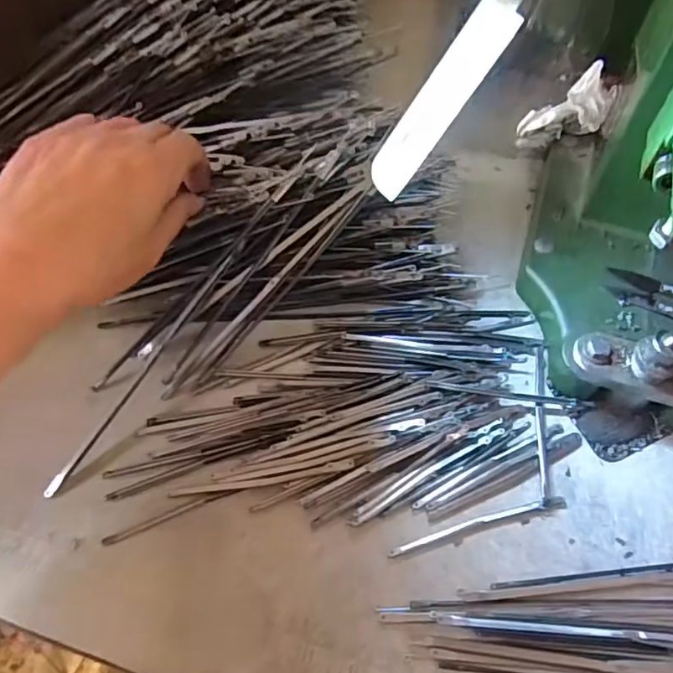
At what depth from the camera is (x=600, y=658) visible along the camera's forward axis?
0.248 m

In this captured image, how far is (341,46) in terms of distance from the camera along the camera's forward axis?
440 mm

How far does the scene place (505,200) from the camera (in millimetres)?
410

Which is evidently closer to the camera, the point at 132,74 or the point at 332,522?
the point at 332,522

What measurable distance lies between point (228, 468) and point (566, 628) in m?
0.185

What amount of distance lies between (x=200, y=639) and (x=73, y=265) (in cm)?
17.8

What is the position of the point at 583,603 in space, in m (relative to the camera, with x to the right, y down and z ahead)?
(0.121, 0.131, 0.264)

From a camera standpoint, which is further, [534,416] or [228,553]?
[534,416]

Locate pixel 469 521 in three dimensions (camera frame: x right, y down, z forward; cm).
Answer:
(7.0, 9.7, 28.8)

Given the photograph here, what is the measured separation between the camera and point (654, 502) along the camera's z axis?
293mm

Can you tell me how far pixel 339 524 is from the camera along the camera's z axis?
28.6 cm

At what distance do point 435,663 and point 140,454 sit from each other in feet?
0.602

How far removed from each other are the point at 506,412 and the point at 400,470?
0.073 m

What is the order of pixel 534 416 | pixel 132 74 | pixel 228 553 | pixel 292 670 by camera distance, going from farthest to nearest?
pixel 132 74 → pixel 534 416 → pixel 228 553 → pixel 292 670

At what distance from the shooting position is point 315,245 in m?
0.347

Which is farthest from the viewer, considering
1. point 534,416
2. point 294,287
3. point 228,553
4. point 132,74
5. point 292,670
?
point 132,74

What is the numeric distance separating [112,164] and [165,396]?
12.8 centimetres

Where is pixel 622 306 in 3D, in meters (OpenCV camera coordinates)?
(0.170, -0.018, 0.331)

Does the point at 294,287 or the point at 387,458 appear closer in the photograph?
the point at 387,458

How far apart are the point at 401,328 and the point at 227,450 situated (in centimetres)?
12.5

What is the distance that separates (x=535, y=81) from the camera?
1.385ft

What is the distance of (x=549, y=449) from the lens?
31.1cm

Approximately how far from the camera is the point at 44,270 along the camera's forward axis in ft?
0.815
